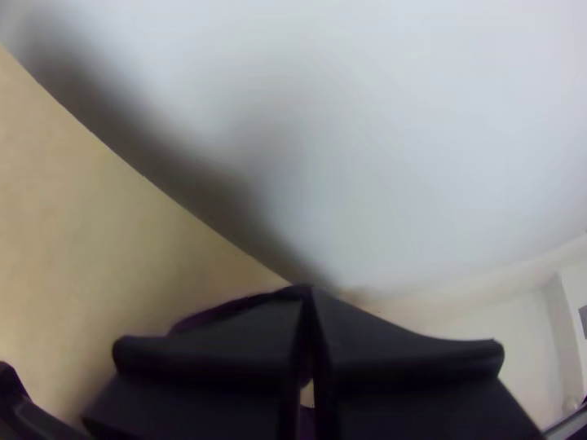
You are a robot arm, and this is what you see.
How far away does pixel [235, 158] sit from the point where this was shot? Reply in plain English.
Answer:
Pixel [235, 158] lies at roughly 494mm from the camera.
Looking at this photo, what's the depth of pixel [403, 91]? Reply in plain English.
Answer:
The depth of pixel [403, 91] is 384mm.
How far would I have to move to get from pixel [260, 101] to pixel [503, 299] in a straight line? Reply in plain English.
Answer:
A string stretched from pixel [260, 101] to pixel [503, 299] would measure 2101mm.
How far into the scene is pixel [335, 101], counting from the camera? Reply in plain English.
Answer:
Measured from the camera, pixel [335, 101] is 404mm away.
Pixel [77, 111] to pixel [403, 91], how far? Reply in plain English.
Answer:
Going straight from pixel [77, 111] to pixel [403, 91] covers 556mm.
